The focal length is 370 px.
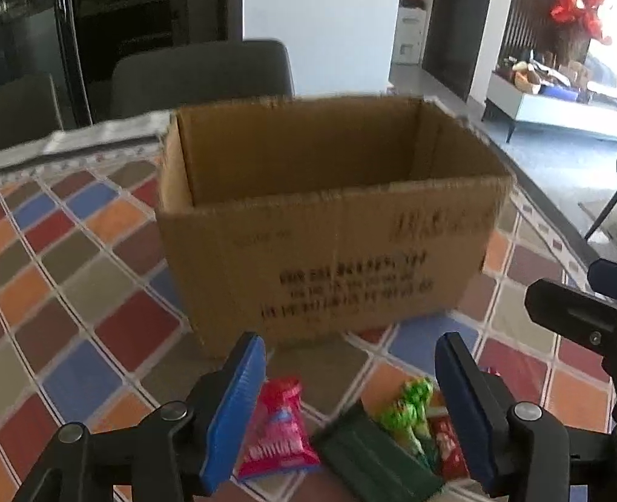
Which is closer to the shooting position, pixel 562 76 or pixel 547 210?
pixel 547 210

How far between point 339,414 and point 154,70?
2.220 feet

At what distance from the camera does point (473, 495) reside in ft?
0.671

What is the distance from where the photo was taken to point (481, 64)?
2.300 meters

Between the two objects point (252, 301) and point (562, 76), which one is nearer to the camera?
point (252, 301)

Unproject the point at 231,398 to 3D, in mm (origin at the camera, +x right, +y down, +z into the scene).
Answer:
(-20, 37, 87)

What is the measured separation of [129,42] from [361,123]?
10.734 feet

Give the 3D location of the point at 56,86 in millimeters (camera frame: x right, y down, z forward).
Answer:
(-1128, -697, 1236)

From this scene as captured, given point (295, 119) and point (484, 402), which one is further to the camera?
point (295, 119)

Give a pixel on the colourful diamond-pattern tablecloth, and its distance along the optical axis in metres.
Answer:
(51,317), 0.308 metres

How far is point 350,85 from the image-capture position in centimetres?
142.0

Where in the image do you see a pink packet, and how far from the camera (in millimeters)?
(278, 432), 221 millimeters

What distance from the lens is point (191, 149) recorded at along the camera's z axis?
0.304 m

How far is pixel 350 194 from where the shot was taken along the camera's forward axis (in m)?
0.197

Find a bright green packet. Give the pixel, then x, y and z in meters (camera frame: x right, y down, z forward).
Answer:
[411,414], at (0.070, 0.115, 0.236)

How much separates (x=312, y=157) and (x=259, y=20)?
113.2cm

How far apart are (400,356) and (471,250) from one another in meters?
0.106

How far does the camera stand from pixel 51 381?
0.855 feet

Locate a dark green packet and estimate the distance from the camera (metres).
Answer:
(378, 468), 0.216 metres

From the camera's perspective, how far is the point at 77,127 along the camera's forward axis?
1.387 m

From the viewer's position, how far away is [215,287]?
224mm
